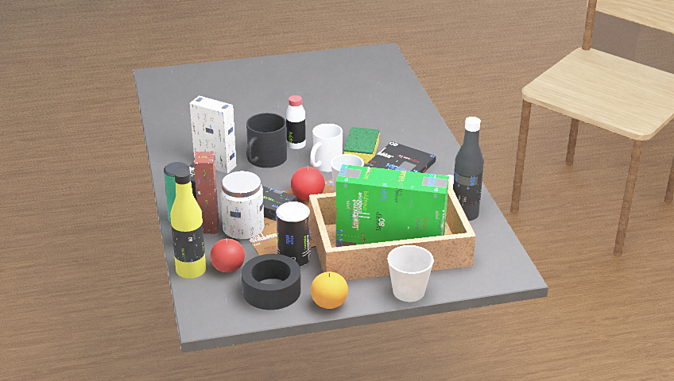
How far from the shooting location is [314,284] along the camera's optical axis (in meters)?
2.061

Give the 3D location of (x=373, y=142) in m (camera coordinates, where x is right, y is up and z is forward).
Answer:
(0.084, 0.111, 2.524)

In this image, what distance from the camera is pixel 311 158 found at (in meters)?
2.431

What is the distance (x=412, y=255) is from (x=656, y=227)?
1731 millimetres

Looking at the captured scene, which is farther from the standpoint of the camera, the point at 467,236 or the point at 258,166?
the point at 258,166

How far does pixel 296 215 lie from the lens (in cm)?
212.4

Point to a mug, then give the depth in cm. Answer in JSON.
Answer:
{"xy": [326, 146], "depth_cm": 244.4}

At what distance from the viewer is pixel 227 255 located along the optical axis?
213.5cm

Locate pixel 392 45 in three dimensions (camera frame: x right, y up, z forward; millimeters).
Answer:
(153, 401, 3012)

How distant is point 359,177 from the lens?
2.156 meters

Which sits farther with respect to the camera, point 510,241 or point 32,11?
point 32,11

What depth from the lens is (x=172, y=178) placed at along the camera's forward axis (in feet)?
7.321

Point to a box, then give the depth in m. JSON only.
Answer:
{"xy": [388, 205], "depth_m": 2.153}

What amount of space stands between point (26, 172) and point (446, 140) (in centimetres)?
185.2

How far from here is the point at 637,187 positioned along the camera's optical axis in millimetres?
3791

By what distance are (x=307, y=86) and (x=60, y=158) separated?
1456 millimetres

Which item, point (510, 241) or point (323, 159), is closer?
point (510, 241)

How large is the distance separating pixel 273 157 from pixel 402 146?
0.305m

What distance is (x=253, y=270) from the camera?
6.939ft
